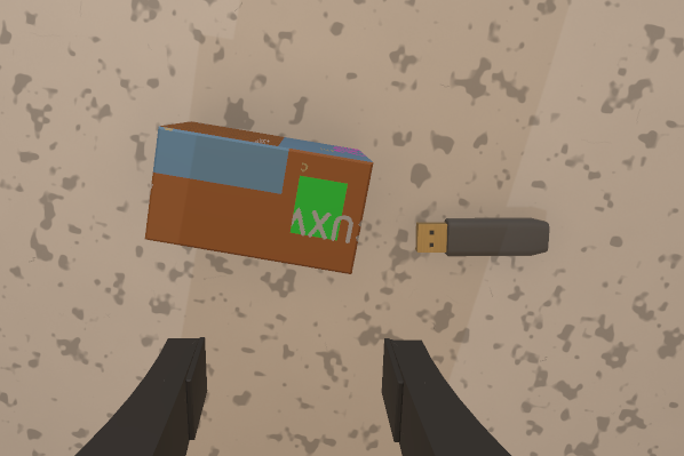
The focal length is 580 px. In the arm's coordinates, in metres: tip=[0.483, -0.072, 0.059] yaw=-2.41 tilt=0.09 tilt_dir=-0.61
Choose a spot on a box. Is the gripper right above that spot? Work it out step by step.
Box: pixel (257, 196)
Where the gripper would land: (300, 235)
Gap right in the picture ≈ -0.013 m
Gap up in the picture ≈ 0.025 m
Picture right, in the arm's axes = (cos(yaw), sin(yaw)) = (cos(-2.41), sin(-2.41)) = (-0.744, -0.668)
Picture up, in the arm's axes = (-sin(yaw), cos(yaw)) = (0.668, -0.744)
Move = gap right · picture right + gap up · picture up = -0.013 · (-0.744, -0.668) + 0.025 · (0.668, -0.744) = (0.026, -0.010) m
New position = tip + move = (0.483, -0.072) + (0.026, -0.010) = (0.509, -0.082) m
Length of the move = √(0.026² + (-0.010)²) = 0.028 m
Lined up (within 0.02 m)? 0.028 ≥ 0.02, so no
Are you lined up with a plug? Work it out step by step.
Plug: pixel (484, 237)
Where the gripper would land: (300, 235)
Gap right in the picture ≈ 0.074 m
Gap up in the picture ≈ 0.002 m
Picture right, in the arm's axes = (cos(yaw), sin(yaw)) = (cos(-2.41), sin(-2.41)) = (-0.744, -0.668)
Picture up, in the arm's axes = (-sin(yaw), cos(yaw)) = (0.668, -0.744)
Move = gap right · picture right + gap up · picture up = 0.074 · (-0.744, -0.668) + 0.002 · (0.668, -0.744) = (-0.054, -0.051) m
New position = tip + move = (0.483, -0.072) + (-0.054, -0.051) = (0.429, -0.123) m
Length of the move = √((-0.054)² + (-0.051)²) = 0.074 m
Lined up (within 0.02 m)? 0.074 ≥ 0.02, so no
